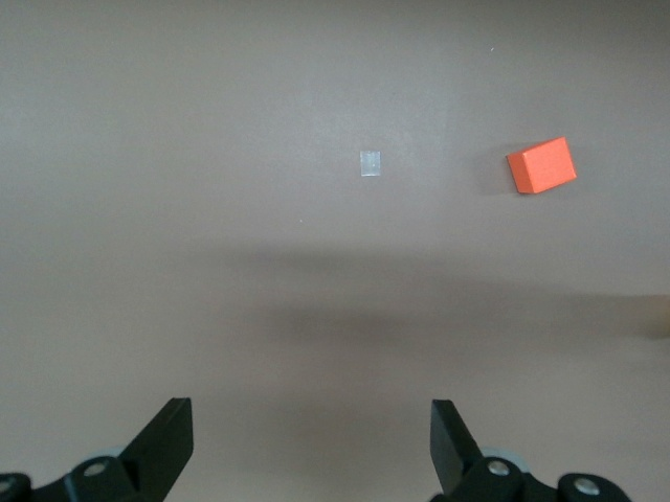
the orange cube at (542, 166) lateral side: right
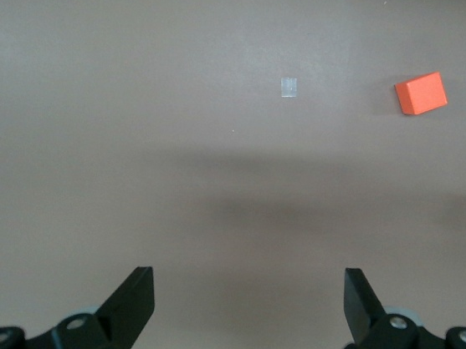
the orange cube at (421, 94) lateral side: right
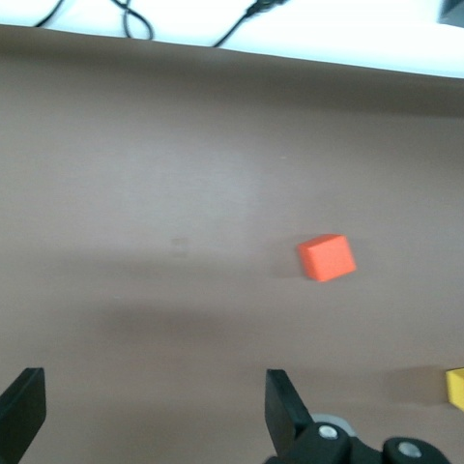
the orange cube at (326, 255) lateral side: right
